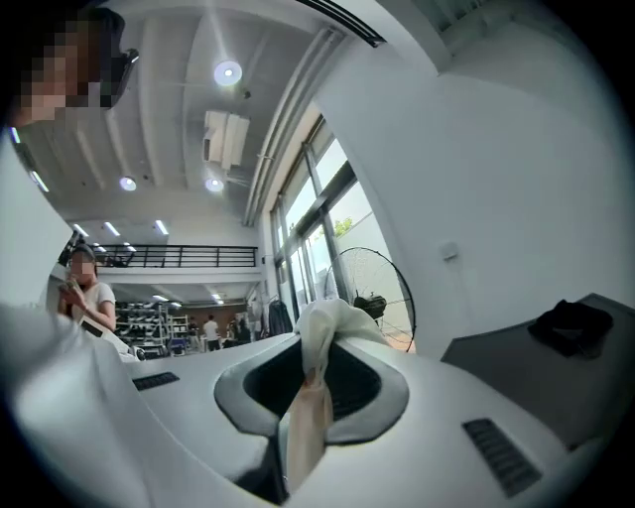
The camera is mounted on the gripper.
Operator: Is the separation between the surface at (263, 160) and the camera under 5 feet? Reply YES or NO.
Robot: NO
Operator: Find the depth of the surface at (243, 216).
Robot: Seen from the camera, the surface at (243, 216) lies at a depth of 19 feet.
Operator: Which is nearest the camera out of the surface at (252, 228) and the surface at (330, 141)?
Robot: Between the surface at (252, 228) and the surface at (330, 141), the lens is nearest to the surface at (330, 141).
